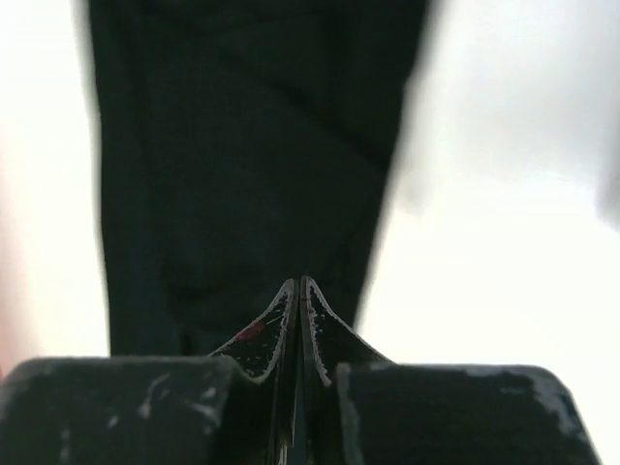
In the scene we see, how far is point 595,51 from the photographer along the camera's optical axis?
18.1 centimetres

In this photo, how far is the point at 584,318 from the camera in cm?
20.8

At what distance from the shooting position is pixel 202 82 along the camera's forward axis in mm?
268

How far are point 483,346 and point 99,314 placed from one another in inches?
13.91

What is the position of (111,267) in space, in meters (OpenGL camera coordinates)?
(-0.187, -0.030, -0.356)

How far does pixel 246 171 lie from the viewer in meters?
0.27

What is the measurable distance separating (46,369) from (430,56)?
22.7cm

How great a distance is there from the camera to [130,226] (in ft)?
1.09

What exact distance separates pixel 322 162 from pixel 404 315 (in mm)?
114

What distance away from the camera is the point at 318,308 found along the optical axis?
11.0 cm

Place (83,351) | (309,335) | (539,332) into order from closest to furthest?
(309,335) < (539,332) < (83,351)

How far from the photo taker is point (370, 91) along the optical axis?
22.6cm

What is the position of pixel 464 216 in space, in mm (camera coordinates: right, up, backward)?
(91, 11, -222)

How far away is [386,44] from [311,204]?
107 mm

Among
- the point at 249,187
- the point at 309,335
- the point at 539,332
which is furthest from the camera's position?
the point at 249,187

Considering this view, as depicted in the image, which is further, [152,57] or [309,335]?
[152,57]

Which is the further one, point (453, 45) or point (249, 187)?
point (249, 187)

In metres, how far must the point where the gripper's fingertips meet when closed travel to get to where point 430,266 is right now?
0.12

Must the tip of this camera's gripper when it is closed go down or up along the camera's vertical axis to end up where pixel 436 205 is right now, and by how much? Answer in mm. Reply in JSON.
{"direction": "up", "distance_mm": 38}

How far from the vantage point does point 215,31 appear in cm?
25.5

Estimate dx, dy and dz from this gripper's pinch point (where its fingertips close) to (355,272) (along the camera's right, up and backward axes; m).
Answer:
(0.034, -0.005, -0.108)

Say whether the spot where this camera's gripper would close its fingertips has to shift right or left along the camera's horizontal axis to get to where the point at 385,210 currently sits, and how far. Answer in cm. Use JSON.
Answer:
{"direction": "right", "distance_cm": 5.1}

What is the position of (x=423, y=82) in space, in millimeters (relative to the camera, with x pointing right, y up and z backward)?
(65, 87, -214)

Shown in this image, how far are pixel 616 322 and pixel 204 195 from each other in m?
0.27

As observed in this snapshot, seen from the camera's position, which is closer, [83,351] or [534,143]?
[534,143]

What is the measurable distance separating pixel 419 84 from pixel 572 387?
19.7 cm

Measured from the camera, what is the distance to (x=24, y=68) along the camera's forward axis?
34.3cm
